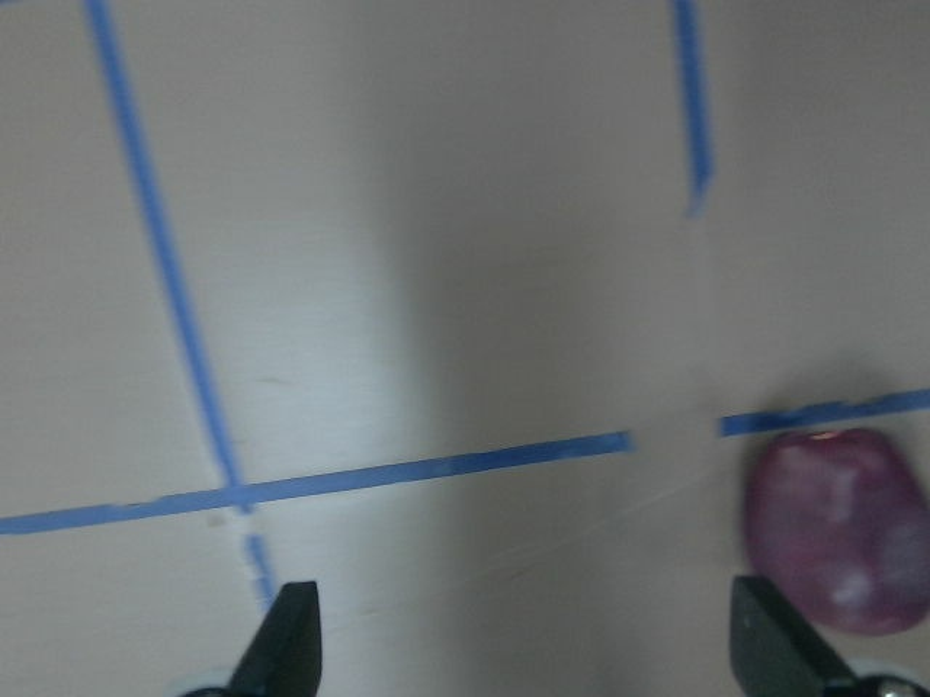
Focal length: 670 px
In this picture, how far from the camera is the dark maroon apple, in inches? Round it. Tell me briefly. -> The camera is separated from the dark maroon apple by 12 inches.
Which direction, left or right, aligns the end effector with the dark maroon apple? Tell me briefly. -> With respect to the fingers, the dark maroon apple is located on the right.
